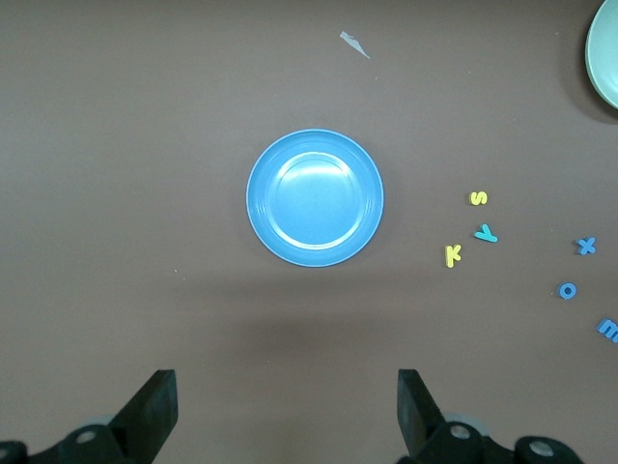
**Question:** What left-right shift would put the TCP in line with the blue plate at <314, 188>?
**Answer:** 1.3 centimetres right

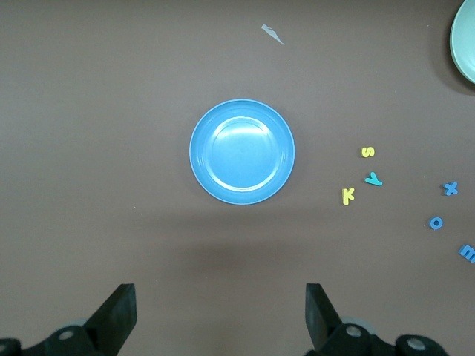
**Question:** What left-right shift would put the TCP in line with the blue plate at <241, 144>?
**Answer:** 1.3 centimetres right

